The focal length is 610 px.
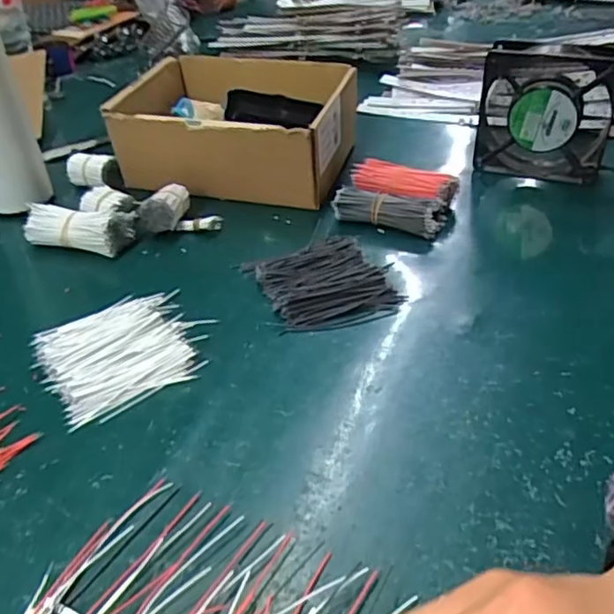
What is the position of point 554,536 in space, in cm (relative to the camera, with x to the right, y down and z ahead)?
(12.5, 11.6, 30.7)

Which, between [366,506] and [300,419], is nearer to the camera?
[366,506]

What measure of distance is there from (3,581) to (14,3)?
91.8 centimetres

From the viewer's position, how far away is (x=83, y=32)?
1118 mm

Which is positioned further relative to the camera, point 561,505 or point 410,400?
point 410,400

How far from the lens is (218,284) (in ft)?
1.66

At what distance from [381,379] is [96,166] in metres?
0.41

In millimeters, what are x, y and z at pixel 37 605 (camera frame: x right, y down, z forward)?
(-130, 145, 293)

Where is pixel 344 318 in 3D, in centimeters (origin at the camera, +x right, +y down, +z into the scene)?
(2.8, 0.9, 45.8)

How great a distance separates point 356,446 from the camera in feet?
1.18

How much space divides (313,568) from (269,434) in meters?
0.09

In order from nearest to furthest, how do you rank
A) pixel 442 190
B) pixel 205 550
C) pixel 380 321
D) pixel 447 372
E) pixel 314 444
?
1. pixel 205 550
2. pixel 314 444
3. pixel 447 372
4. pixel 380 321
5. pixel 442 190

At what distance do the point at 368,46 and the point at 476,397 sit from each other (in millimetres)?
758

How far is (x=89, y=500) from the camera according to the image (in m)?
0.34

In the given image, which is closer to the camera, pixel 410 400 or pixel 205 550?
pixel 205 550

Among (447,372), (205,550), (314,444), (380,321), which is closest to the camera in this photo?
(205,550)

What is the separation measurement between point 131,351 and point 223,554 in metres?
0.17

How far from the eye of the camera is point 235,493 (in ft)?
1.11

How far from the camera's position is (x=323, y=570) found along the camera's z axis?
30.2 centimetres

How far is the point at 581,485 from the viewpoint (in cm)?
33.1

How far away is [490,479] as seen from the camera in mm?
337

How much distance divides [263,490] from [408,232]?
287 mm

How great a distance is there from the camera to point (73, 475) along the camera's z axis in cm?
35.9
